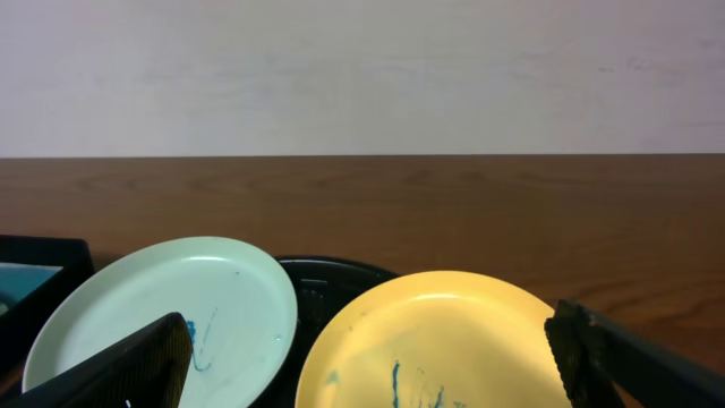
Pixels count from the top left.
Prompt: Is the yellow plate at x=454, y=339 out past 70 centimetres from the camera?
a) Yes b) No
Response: b

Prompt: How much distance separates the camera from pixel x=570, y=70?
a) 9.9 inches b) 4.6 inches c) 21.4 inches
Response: c

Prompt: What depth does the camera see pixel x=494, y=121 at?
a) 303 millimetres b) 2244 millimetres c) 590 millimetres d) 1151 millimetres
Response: c

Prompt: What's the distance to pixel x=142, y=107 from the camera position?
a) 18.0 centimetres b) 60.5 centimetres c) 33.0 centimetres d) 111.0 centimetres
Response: b

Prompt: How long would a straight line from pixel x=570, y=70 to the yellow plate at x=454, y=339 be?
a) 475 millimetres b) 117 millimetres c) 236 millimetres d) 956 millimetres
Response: a

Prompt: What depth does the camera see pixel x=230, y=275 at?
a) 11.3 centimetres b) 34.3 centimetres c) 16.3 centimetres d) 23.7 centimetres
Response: b

